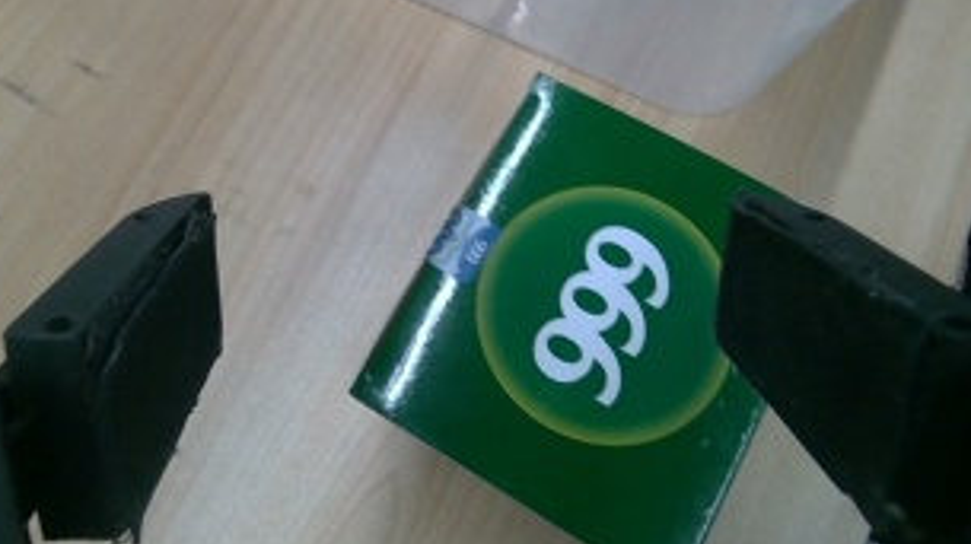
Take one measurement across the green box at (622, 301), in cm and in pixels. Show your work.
Actual size: about 8.5 cm
Edges: (509, 495), (707, 158)
Size in the image = sqrt((707 - 509)^2 + (495 - 158)^2) = 391 px
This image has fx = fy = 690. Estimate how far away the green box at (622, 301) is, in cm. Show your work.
Depth = focal length * actual size / size in the image = 690 * 8.5 / 391 = 15.0 cm
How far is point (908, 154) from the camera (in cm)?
22.7
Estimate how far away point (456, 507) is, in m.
0.209
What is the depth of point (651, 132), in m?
0.158
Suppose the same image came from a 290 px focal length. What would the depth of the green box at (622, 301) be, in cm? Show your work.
Depth = focal length * actual size / size in the image = 290 * 8.5 / 391 = 6.3 cm
